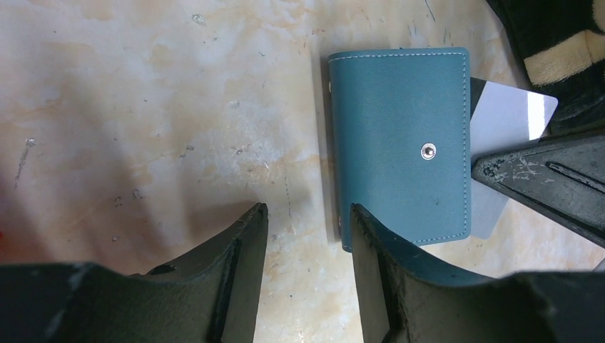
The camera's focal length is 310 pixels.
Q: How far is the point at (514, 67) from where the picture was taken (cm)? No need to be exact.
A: 26 cm
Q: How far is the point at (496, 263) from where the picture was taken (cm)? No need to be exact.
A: 28 cm
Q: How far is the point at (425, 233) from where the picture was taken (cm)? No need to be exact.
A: 17 cm
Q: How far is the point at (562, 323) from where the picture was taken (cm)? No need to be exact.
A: 3 cm
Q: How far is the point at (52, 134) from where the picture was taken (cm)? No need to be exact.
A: 11 cm
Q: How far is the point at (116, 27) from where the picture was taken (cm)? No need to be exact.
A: 12 cm
